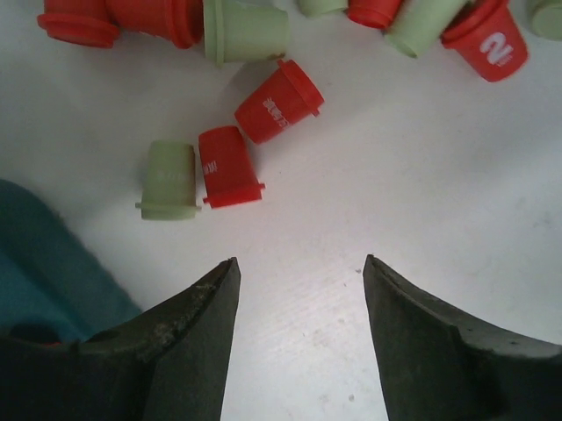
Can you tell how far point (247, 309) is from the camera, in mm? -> Approximately 234 millimetres.
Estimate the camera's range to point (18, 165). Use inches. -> Close to 8.0 inches.
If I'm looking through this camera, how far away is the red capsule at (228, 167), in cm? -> The depth is 18.4 centimetres.
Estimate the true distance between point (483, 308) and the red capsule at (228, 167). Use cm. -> The distance is about 20.6 centimetres.
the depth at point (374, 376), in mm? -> 252 millimetres from the camera.
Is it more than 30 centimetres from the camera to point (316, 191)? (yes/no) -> No
